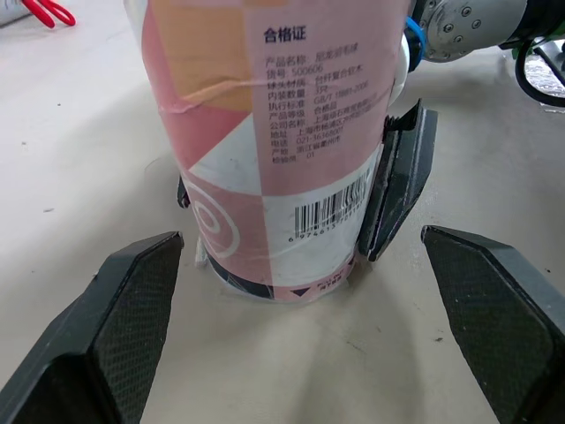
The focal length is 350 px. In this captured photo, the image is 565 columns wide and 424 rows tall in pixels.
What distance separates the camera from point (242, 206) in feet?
0.28

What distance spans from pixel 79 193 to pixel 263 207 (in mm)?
125

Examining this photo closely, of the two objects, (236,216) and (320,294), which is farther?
(320,294)

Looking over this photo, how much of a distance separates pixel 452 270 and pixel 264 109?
0.06m

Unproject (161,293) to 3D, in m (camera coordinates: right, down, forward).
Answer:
(-0.030, 0.020, 0.086)

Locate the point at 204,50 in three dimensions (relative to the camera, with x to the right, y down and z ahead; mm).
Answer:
(-14, -29, 63)

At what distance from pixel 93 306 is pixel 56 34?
394 mm

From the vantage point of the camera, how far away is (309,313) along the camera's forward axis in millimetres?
121

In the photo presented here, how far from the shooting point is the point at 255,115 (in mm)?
69

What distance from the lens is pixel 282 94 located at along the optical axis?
0.07 metres

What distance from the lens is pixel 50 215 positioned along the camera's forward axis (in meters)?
0.16

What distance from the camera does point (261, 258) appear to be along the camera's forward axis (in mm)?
101

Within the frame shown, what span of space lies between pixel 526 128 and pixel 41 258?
10.33 inches

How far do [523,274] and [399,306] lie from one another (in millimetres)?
60

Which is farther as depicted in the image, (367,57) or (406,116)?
(406,116)

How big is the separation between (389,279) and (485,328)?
0.06m

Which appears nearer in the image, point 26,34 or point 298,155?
point 298,155

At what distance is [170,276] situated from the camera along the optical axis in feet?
0.31

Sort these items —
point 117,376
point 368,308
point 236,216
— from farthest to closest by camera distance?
1. point 368,308
2. point 236,216
3. point 117,376

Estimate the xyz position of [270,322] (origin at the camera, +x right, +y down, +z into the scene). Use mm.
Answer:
(-4, 38, 119)

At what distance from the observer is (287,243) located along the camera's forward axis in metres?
0.10

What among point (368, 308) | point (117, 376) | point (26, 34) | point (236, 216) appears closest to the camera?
point (117, 376)

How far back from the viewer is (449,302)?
0.09m
